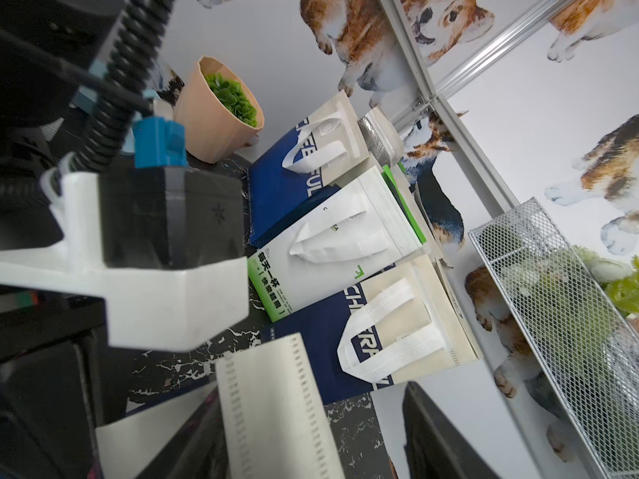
Operator: How far is the spot at <594, 446> from me, looking through this camera? (in centimetres) Leave out the unit.
Robot: 32.8
Operator: How far off is the spot at <530, 255> from whoever took this picture? (in centimetres) Leave out the unit.
Robot: 41.3
Operator: I'd like to know the distance between the spot at <530, 255> and the spot at <493, 449>. (in centimetres) Leave out the unit.
Robot: 33.4
